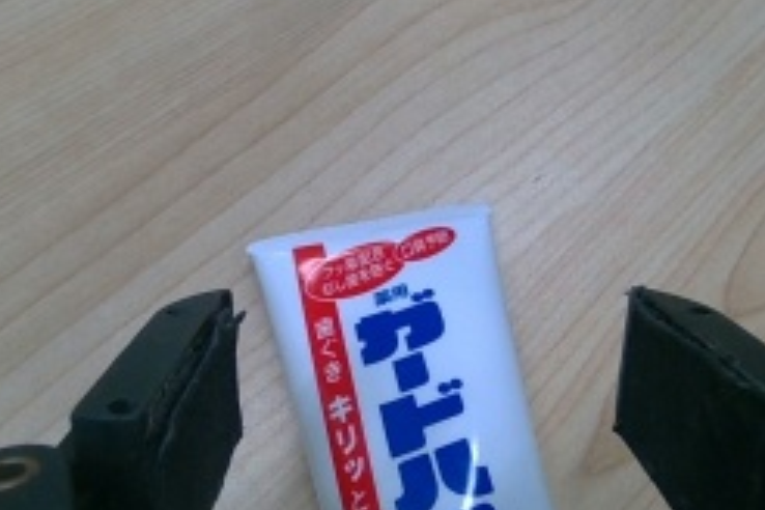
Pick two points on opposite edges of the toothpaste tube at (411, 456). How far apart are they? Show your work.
Real size ≈ 4.7 cm
Opposite edges: (316, 478), (529, 430)
Apparent size = sqrt((529 - 316)^2 + (478 - 430)^2) = 218 px
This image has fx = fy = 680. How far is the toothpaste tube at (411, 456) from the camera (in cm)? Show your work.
Depth = focal length * real size / apparent size = 680 * 4.7 / 218 = 14.7 cm
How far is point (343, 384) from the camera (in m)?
0.149
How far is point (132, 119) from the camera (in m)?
0.189
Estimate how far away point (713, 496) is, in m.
0.079
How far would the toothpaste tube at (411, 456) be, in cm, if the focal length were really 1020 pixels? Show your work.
Depth = focal length * real size / apparent size = 1020 * 4.7 / 218 = 22.0 cm
